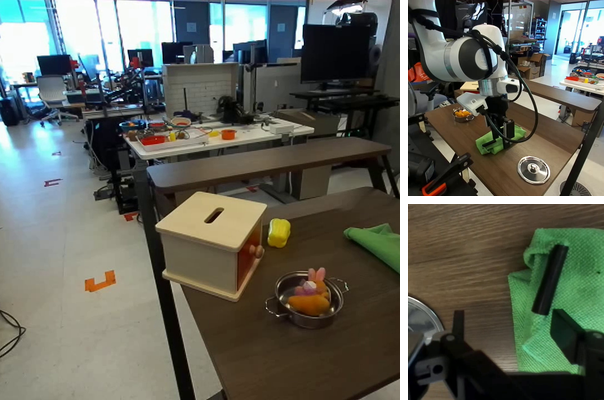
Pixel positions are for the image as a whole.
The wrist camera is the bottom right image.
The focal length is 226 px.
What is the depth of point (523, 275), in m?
0.197
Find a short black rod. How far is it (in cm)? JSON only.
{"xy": [550, 279], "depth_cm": 17.0}
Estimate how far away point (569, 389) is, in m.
0.088
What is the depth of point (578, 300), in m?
0.176
